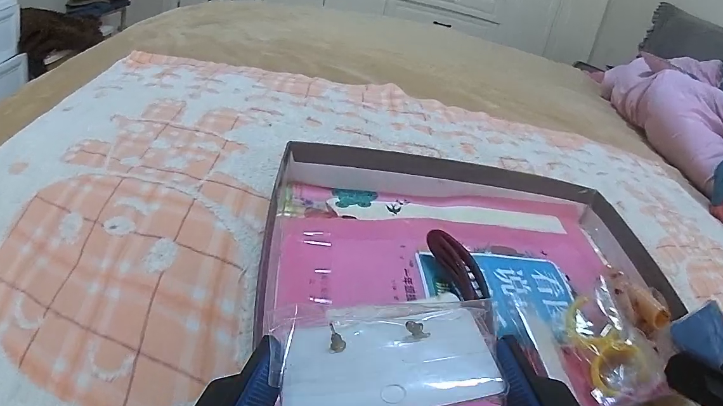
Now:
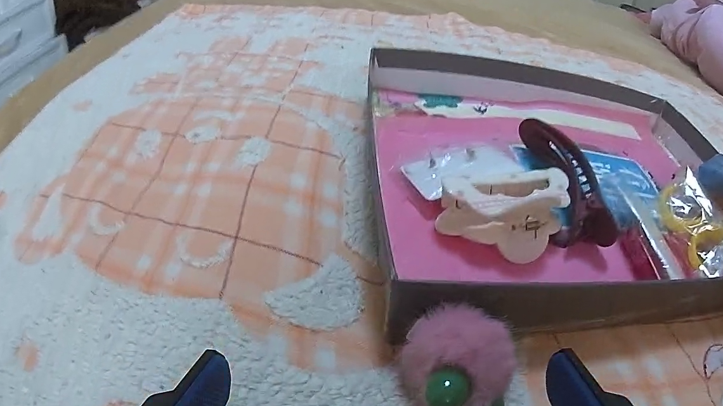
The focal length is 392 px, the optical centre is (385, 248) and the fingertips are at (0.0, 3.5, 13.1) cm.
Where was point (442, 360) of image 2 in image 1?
out of view
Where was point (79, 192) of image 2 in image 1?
[6, 275]
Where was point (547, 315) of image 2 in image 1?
out of view
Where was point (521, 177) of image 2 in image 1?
[409, 310]
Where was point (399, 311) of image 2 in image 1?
out of view
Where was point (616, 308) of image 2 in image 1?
out of view
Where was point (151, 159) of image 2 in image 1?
[71, 248]
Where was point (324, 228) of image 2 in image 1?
[218, 347]
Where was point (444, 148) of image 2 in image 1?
[347, 260]
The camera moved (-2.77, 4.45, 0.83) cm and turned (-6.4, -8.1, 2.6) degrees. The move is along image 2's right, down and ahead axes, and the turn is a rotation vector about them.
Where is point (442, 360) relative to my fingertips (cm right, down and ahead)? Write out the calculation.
Match in image 1: out of view, so can't triangulate
Depth by eye: about 11.4 cm
Right of the camera = (x - centre x) * depth / focal length = (442 - 385) * 11.4 / 392 = 1.7 cm
Down from the camera = (y - centre y) * depth / focal length = (360 - 248) * 11.4 / 392 = 3.3 cm
Offset = (right, down, depth) - fingertips = (1.7, 3.3, 11.4) - (0.0, 3.5, 13.1) = (1.7, -0.2, -1.7) cm
If I closed now, would that point be between the fingertips? yes
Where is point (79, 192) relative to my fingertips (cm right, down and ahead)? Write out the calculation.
Match in image 1: (6, 275)
Lens distortion: too large to triangulate
Depth by eye: about 19.4 cm
Right of the camera: about -19.8 cm
Down from the camera: about -3.6 cm
Offset = (right, down, depth) - fingertips = (-19.8, -3.6, 19.4) - (0.0, 3.5, 13.1) = (-19.8, -7.1, 6.3) cm
If I closed now, would that point be between the fingertips? no
